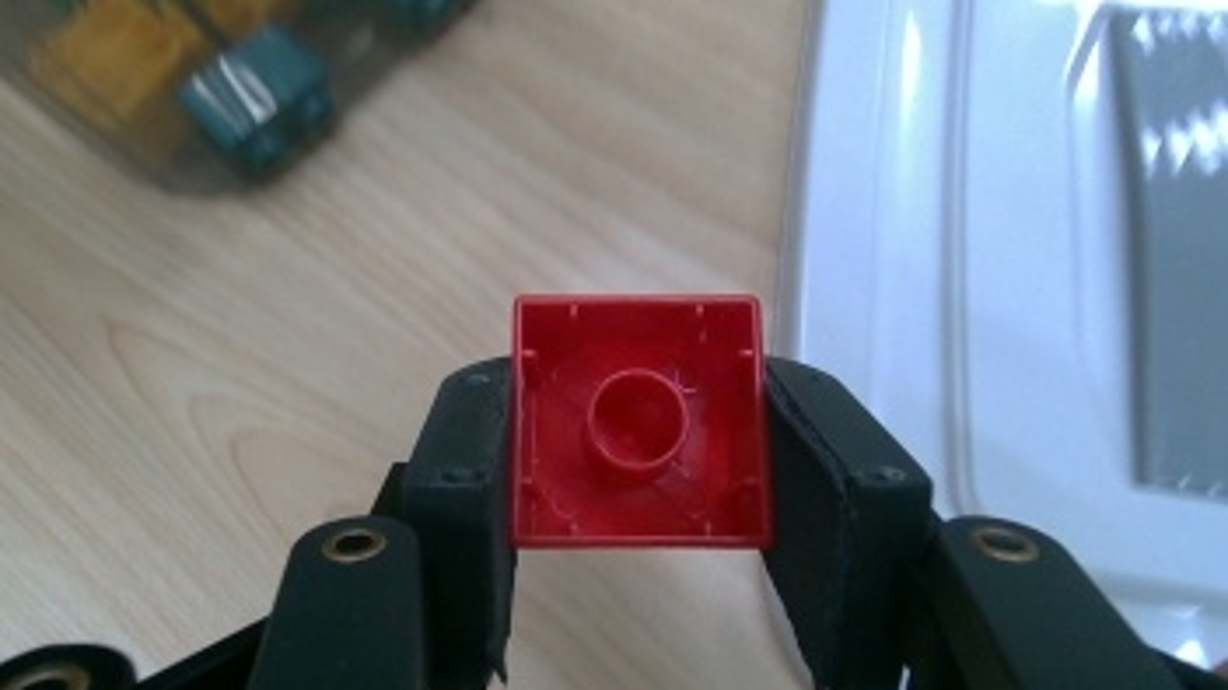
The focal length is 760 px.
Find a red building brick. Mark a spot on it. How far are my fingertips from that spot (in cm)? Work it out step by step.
Where the fingertips would meet: at (632, 418), depth ≈ 11.2 cm
Red building brick: at (638, 429), depth ≈ 9.8 cm
Ahead = object depth − fingertip depth = 9.8 − 11.2 = -1.4 cm
Right of the fingertips ≈ 0.0 cm
Down from the fingertips ≈ 0.1 cm
Straight-line distance = √(ahead² + right² + down²) = √((-1.4)² + 0.0² + 0.1²) = 1.4 cm
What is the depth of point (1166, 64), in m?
0.186
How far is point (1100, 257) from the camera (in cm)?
17.3
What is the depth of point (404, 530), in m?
0.072
